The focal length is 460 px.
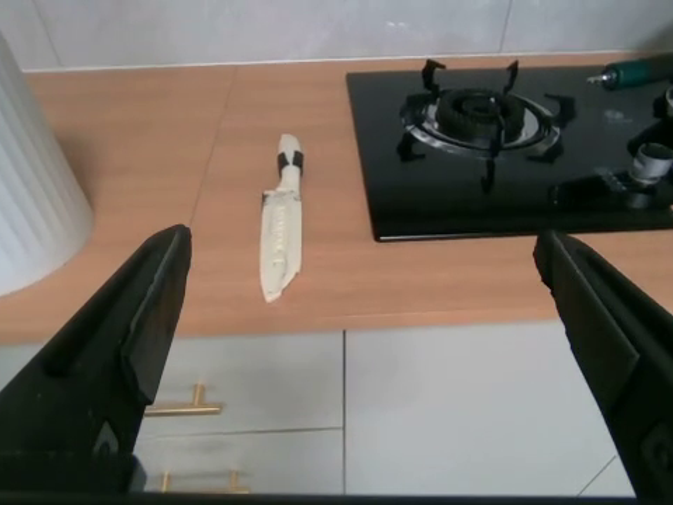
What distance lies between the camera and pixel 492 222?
1.613 ft

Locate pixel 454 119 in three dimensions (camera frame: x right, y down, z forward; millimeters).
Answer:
(160, -179, 619)

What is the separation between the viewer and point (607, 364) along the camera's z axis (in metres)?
0.09

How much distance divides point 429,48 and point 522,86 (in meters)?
0.21

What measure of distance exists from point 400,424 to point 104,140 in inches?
21.98

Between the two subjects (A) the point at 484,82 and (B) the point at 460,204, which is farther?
(A) the point at 484,82

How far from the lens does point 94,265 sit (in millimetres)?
442

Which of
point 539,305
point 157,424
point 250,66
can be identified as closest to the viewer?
point 539,305

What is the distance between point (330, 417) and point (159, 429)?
0.726 ft

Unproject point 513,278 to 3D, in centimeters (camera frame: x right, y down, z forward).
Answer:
(16.9, 2.4, 43.8)

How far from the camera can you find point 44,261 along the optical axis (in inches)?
16.63

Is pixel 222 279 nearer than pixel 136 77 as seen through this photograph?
Yes

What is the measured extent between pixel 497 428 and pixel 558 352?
0.21m

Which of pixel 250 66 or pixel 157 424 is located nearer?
pixel 157 424

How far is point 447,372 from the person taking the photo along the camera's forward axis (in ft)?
1.77

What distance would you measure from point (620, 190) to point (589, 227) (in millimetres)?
93

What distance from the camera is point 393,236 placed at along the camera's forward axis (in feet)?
1.55

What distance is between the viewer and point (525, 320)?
42.8 cm

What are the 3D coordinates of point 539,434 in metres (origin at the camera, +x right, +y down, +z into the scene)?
(0.311, 0.279, 0.706)

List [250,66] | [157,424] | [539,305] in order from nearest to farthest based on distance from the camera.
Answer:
[539,305]
[157,424]
[250,66]

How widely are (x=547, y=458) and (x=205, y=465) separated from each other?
56.6 cm

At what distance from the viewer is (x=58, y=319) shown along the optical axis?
0.40m

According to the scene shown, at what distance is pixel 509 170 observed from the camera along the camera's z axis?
56.0 centimetres
